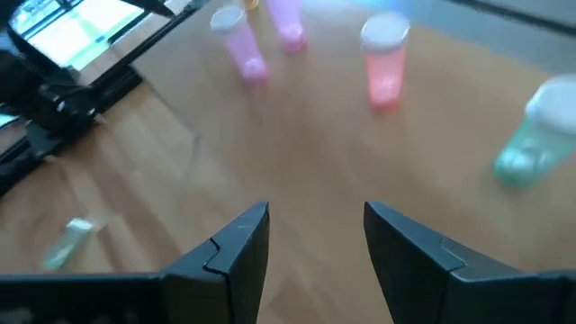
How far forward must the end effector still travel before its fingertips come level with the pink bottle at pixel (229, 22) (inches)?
5.4 in.
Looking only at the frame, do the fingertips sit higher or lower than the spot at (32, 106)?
Lower.
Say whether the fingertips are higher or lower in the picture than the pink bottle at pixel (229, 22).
Lower.
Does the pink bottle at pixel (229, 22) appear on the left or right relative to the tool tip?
Left.
